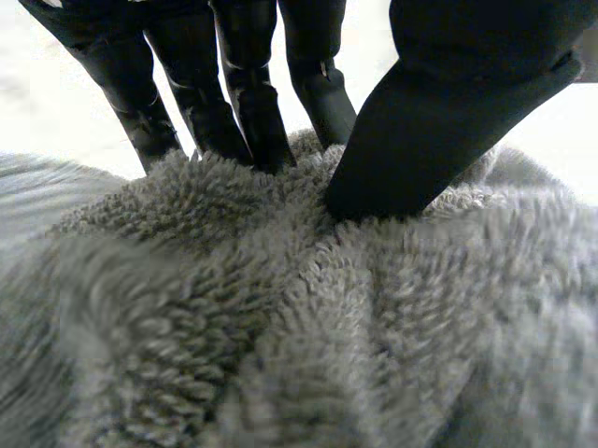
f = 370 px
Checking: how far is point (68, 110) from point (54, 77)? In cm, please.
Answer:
approx 4.4cm
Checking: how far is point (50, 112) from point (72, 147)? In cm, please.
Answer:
approx 5.3cm
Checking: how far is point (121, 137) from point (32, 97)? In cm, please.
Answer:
approx 12.4cm
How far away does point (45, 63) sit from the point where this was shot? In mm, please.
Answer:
484mm or so.
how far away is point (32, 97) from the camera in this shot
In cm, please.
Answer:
Estimated at 48.2cm.
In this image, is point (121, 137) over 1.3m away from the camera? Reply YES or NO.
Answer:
NO
